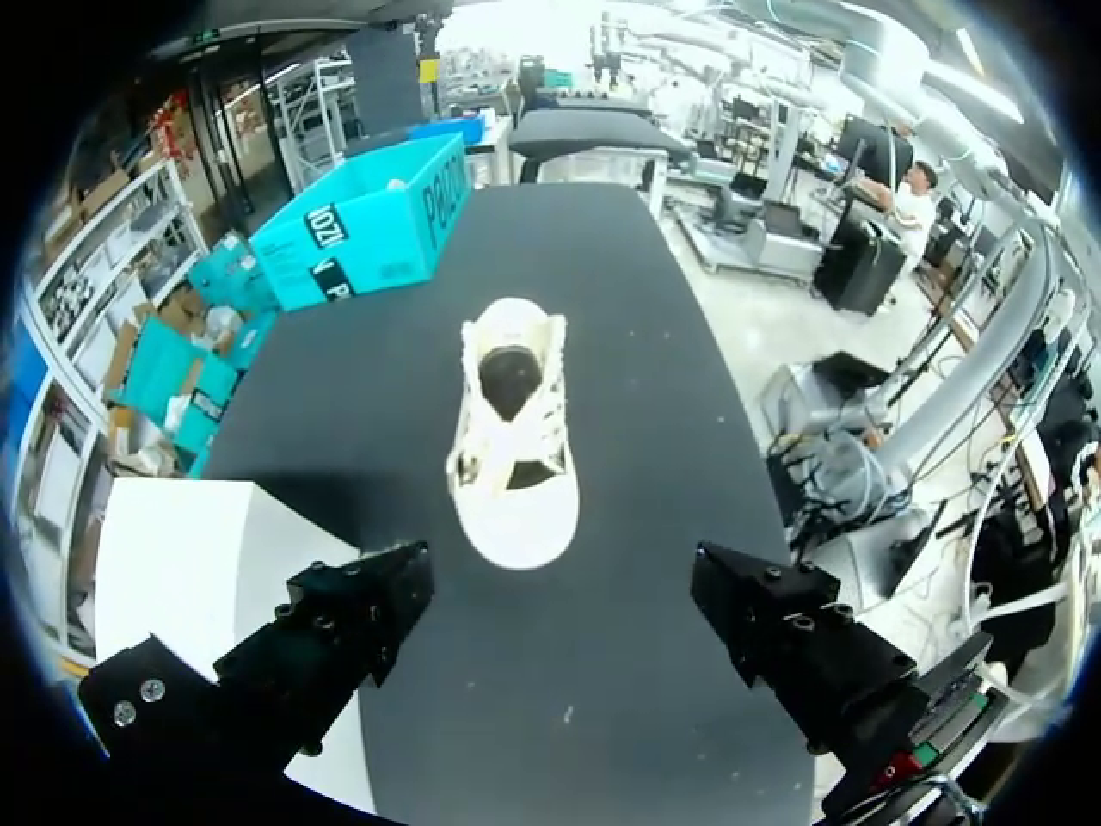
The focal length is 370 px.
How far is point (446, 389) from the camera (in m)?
0.366
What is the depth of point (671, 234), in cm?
202.6
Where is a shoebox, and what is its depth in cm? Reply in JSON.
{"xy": [365, 231], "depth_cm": 38.9}
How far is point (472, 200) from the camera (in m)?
0.652
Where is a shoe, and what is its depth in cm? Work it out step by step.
Pixel: (510, 463)
Opposite edges: (455, 438), (565, 429)
Size in pixels = √((565 − 455)² + (438 − 429)²) = 110 px
Physical size ≈ 8.0 cm
Depth = focal length × physical size ÷ size in pixels = 370 × 8.0 ÷ 110 = 26.9 cm
